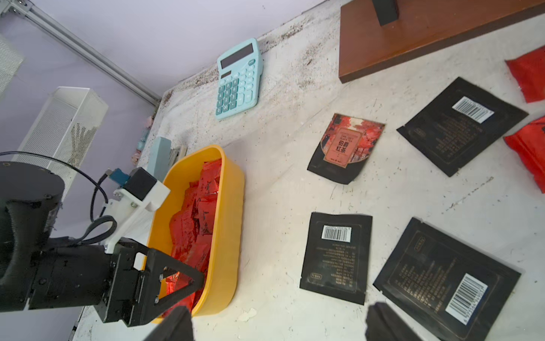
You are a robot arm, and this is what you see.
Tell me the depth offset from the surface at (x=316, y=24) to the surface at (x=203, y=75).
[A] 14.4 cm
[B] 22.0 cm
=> [B] 22.0 cm
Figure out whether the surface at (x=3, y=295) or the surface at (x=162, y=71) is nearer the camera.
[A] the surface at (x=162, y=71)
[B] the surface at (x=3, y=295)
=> [B] the surface at (x=3, y=295)
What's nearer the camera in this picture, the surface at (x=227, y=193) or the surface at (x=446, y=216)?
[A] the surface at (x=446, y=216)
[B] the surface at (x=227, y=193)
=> [A] the surface at (x=446, y=216)
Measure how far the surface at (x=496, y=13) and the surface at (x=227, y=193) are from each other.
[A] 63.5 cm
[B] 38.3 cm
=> [B] 38.3 cm
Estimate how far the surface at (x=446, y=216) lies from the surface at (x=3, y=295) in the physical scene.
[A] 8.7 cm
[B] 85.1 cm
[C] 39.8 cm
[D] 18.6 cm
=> [C] 39.8 cm
